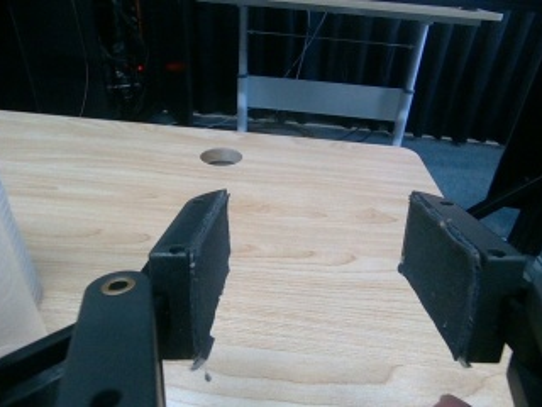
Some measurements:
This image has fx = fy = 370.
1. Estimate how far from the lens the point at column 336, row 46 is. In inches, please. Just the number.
77.6
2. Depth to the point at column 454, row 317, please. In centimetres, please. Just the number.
7.7
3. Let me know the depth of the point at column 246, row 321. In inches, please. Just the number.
9.3
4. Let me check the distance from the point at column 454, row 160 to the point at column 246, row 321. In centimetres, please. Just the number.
198.8
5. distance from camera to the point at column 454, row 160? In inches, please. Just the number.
76.0
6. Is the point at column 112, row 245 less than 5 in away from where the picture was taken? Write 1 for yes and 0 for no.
0
